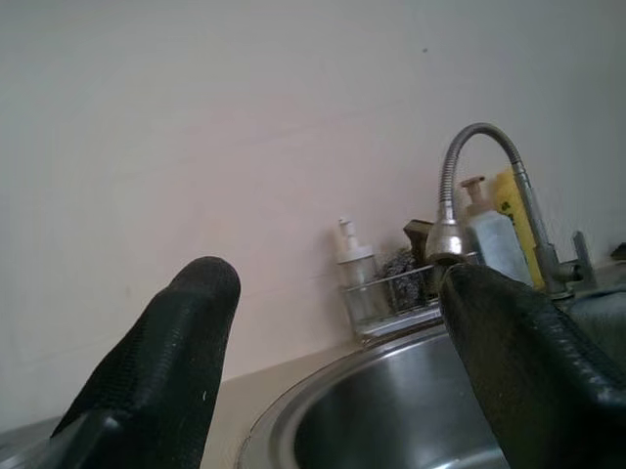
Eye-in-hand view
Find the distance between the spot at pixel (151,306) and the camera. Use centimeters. about 7.3 cm
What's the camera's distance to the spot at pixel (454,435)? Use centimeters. about 50.2 cm
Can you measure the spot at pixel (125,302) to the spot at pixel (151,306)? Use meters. about 0.591 m
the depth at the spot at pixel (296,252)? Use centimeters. about 62.0 cm
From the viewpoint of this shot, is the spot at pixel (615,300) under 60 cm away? yes
